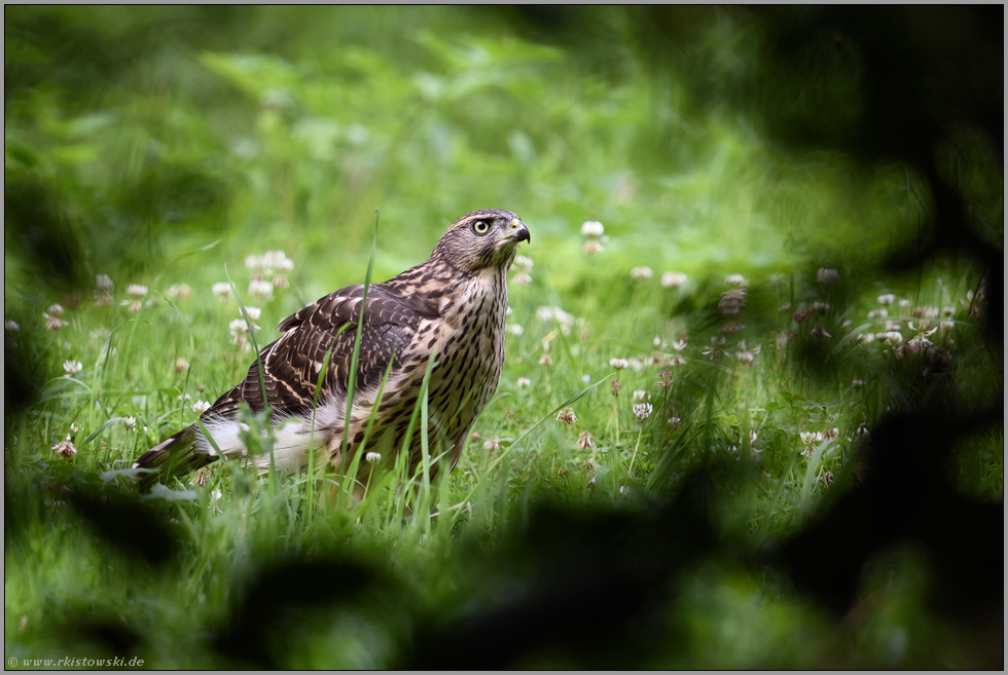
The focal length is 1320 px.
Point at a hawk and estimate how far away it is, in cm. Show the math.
Pixel: (393, 347)
Endpoints: (146, 483), (529, 239)
Apparent size = sqrt((529 - 146)^2 + (483 - 239)^2) = 454 px
Real size: about 50.0 cm
Distance from the camera = focal length * real size / apparent size = 1320 * 50.0 / 454 = 145.4 cm
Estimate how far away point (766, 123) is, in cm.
80.6
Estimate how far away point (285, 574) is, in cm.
75.5
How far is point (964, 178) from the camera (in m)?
0.800
